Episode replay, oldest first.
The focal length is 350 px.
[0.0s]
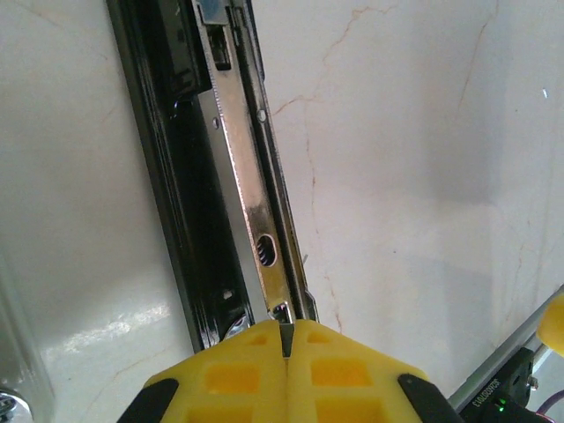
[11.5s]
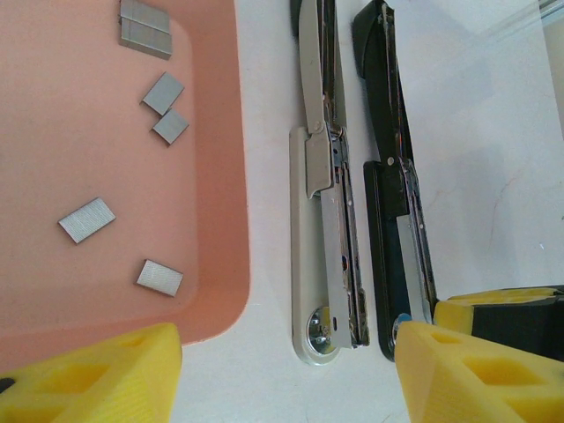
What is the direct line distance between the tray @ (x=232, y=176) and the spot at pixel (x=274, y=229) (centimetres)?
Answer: Approximately 6.2 cm.
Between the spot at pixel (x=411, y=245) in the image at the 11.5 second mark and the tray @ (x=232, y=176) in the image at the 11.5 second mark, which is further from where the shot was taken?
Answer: The spot at pixel (x=411, y=245) in the image at the 11.5 second mark.
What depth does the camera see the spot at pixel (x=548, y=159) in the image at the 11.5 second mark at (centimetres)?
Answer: Approximately 53.1 cm.
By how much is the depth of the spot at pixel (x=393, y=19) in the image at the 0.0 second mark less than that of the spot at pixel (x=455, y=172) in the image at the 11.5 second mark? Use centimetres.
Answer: 19.1 cm.
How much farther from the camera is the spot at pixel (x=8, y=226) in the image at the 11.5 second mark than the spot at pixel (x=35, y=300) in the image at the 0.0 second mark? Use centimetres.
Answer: 4.3 cm.
